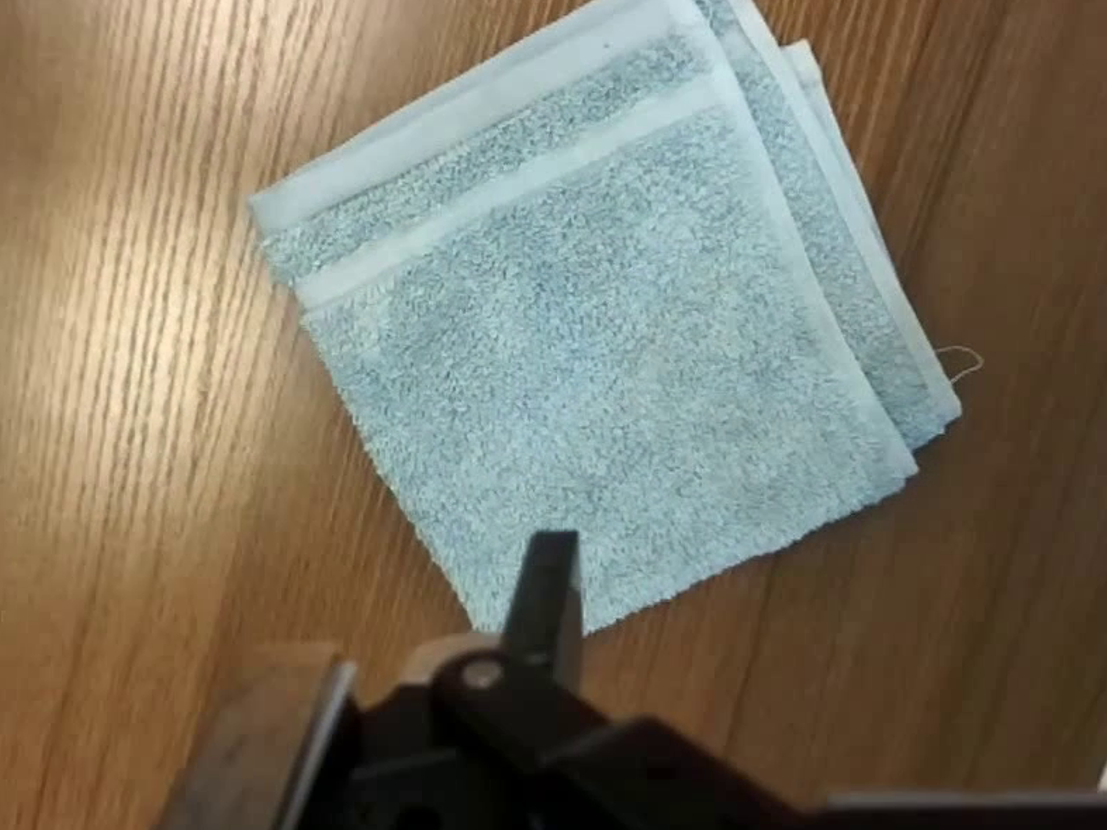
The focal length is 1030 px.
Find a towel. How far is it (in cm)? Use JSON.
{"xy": [601, 384], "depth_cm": 34.1}
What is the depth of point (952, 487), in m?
0.375
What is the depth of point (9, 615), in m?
0.347
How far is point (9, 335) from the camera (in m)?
0.328
